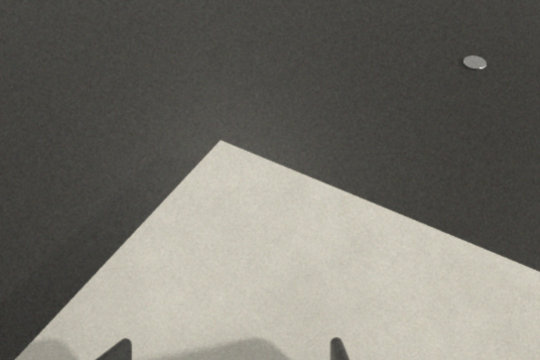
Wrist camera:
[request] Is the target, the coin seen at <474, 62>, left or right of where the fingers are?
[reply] Right
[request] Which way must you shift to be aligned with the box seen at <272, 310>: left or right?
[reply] Right
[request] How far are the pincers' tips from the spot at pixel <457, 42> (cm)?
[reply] 31.9 cm
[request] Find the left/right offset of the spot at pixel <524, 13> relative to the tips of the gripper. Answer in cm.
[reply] 24.8 cm to the right
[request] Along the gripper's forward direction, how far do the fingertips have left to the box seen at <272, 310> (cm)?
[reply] 2.1 cm
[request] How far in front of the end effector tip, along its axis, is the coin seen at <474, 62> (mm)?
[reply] 150 mm
